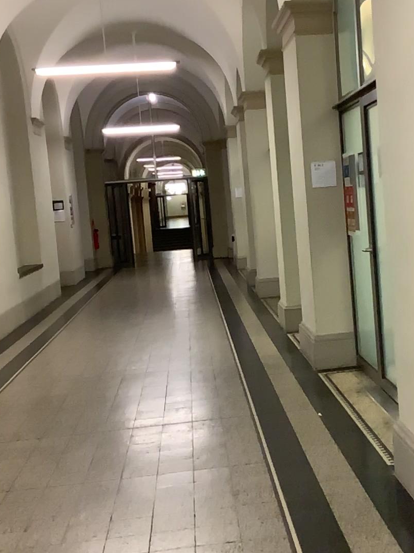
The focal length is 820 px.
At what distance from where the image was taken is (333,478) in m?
4.14

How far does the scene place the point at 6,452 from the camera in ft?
16.7

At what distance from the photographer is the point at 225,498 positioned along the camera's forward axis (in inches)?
158

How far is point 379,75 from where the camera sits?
371 centimetres

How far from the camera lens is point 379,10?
11.7 ft

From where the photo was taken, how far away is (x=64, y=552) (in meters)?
3.60

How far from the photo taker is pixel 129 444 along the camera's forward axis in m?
4.98
